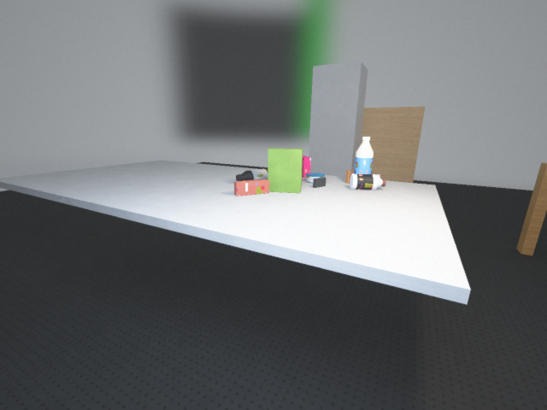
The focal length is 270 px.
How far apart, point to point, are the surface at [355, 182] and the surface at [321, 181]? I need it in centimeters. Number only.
13.3
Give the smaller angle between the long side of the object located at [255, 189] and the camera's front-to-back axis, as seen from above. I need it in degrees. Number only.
65
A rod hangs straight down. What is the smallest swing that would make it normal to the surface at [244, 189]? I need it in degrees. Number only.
90
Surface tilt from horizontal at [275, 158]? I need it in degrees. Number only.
90
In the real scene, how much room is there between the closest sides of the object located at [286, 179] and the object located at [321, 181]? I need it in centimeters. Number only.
7.5
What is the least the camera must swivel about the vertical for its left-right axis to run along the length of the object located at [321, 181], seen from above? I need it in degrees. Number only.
38
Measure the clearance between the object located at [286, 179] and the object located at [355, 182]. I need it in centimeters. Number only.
19.8
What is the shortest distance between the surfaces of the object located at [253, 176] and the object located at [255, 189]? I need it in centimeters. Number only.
15.1
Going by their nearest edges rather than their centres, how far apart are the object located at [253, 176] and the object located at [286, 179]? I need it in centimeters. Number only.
11.5
